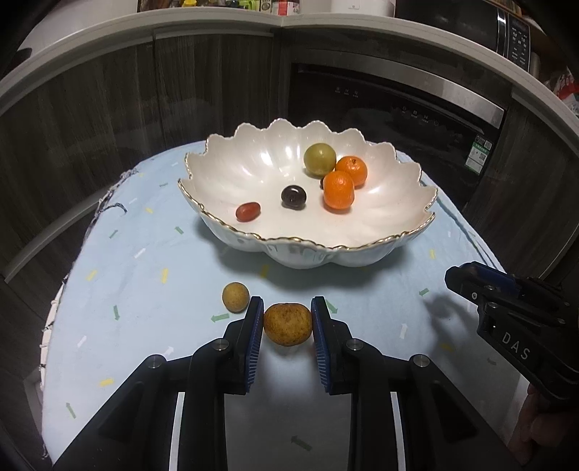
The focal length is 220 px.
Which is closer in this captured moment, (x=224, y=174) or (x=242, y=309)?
(x=242, y=309)

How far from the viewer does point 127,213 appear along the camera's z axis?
0.245 m

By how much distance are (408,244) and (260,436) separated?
244mm

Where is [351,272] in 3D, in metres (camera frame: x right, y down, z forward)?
(0.064, 0.024, 0.206)

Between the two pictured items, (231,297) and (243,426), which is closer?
(243,426)

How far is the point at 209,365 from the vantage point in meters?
0.064

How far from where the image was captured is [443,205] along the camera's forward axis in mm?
291

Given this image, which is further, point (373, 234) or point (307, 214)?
point (307, 214)

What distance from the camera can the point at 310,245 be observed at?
5.25 inches

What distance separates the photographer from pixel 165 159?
35.6 cm

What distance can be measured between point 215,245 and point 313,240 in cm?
10.0

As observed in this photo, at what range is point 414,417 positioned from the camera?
0.144ft

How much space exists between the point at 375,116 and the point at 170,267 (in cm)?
55.6

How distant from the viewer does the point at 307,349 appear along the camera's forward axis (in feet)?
0.505

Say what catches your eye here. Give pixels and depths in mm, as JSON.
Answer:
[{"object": "cloth", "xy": [145, 275], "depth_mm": 186}, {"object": "small tan ball", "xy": [235, 296], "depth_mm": 165}, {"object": "brown fruit", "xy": [287, 324], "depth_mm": 109}, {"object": "bowl", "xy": [380, 241], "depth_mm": 137}]

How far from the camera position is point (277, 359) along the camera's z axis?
5.81 inches

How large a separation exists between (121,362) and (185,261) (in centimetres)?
11.7

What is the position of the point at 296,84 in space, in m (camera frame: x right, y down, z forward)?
(0.033, -0.499, 0.545)
